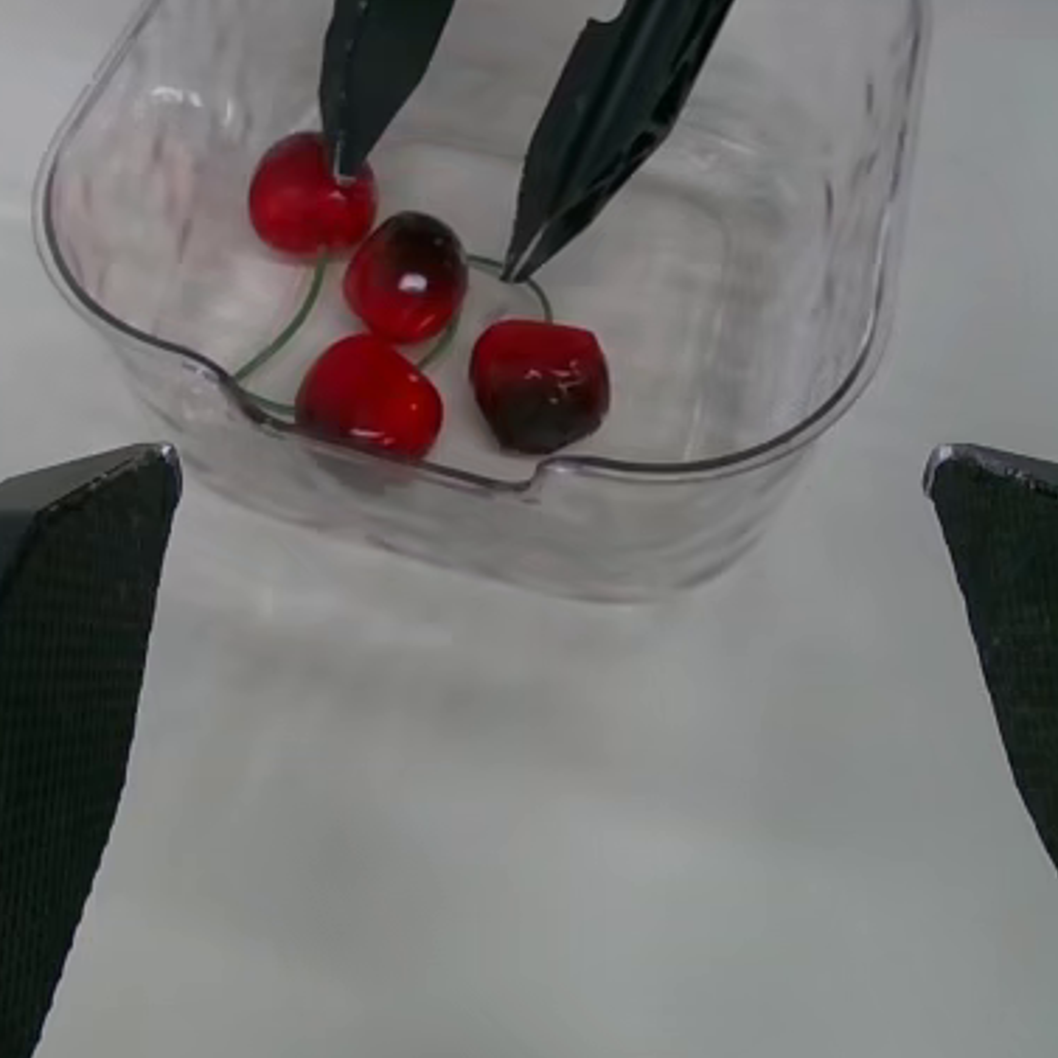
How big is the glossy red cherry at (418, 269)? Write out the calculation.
Actual size ≈ 2.8 cm
Edge pixels: (365, 323), (452, 236)
Size in pixels = √((452 - 365)² + (323 - 236)²) = 123 px
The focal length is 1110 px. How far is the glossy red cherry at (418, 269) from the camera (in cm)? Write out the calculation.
Distance from the camera = focal length · actual size / size in pixels = 1110 · 2.8 / 123 = 25.3 cm
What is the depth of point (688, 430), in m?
0.255
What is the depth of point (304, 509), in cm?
24.0
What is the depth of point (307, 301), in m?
0.270
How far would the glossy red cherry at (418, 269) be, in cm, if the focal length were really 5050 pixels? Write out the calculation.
Distance from the camera = focal length · actual size / size in pixels = 5050 · 2.8 / 123 = 115.0 cm
